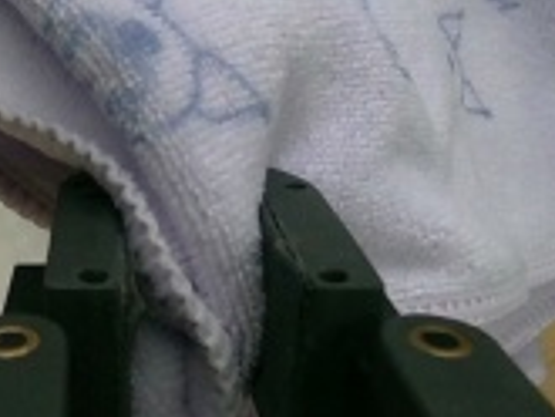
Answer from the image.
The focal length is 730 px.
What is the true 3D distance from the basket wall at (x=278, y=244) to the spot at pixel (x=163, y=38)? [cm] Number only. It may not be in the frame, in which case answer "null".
null
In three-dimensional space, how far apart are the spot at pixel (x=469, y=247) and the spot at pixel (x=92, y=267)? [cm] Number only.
7.4
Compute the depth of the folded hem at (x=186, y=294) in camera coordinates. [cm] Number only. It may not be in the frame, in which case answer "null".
8.9
